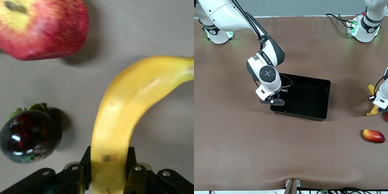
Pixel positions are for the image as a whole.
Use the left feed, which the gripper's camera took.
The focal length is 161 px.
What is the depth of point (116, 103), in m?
0.125
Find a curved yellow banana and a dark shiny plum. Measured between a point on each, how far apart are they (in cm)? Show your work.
Curved yellow banana: pixel (123, 123), depth ≈ 12.5 cm
Dark shiny plum: pixel (29, 136), depth ≈ 16.0 cm
Offset in the image plane ≈ 9.5 cm
Depth offset = 16.0 - 12.5 = 3.5 cm
Straight-line distance = √(offset in the image plane² + depth offset²) = √(9.5² + 3.5²) = 10.1 cm
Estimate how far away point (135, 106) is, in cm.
12.4
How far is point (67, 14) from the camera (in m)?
0.113
